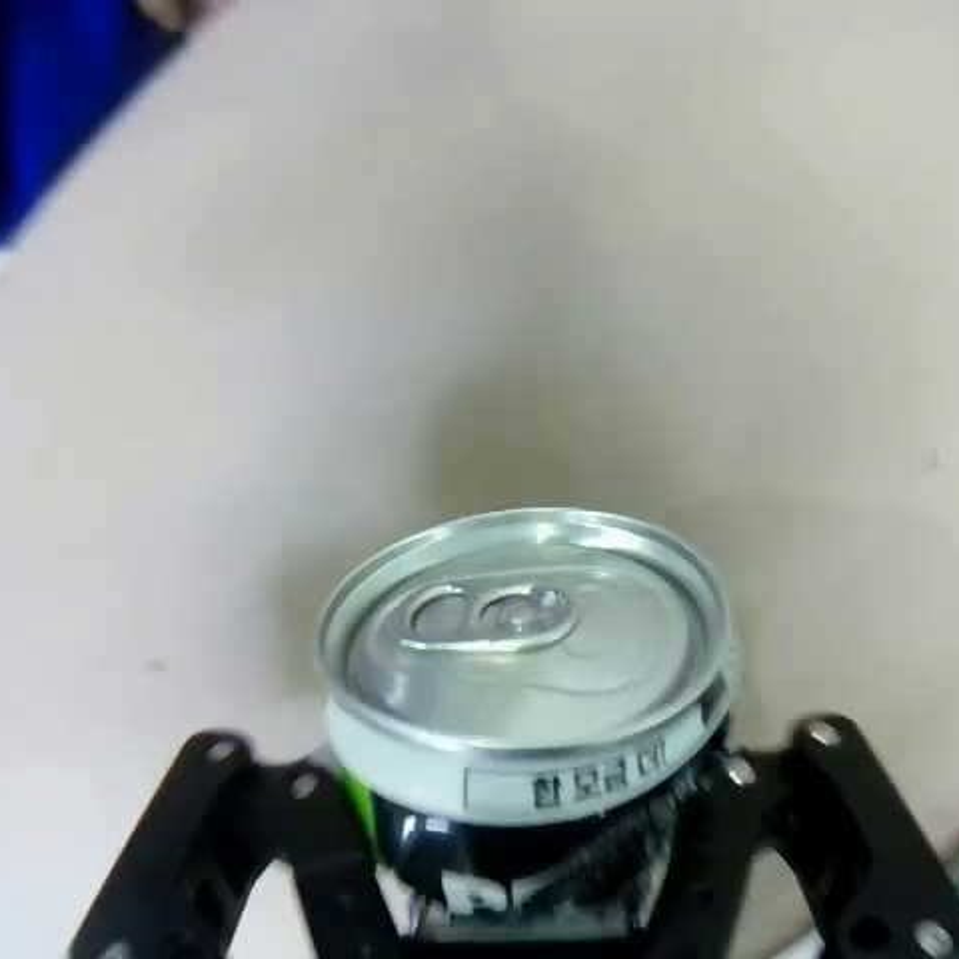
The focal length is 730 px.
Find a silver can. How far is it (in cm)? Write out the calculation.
Location: (530, 664)
Endpoints: (329, 687), (737, 647)
Apparent size = sqrt((737 - 329)^2 + (687 - 647)^2) = 410 px
True size: about 6.1 cm
Distance = focal length * true size / apparent size = 730 * 6.1 / 410 = 10.9 cm
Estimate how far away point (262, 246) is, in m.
0.14
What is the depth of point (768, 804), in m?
0.10
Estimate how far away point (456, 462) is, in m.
0.15
